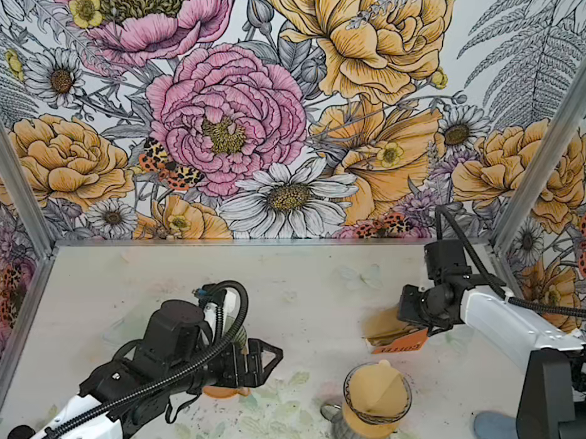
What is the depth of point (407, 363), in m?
1.011
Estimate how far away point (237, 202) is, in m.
1.191
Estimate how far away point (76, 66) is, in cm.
93.8
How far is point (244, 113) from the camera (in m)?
1.018
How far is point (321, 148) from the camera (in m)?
1.080
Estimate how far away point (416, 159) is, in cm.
110.2
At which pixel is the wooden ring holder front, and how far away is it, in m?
(361, 427), 0.809 m
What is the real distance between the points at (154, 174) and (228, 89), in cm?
27.7
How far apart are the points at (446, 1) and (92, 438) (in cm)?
92.3
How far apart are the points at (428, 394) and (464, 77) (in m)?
0.648
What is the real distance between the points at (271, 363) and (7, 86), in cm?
78.6
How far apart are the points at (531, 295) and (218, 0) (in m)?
0.964
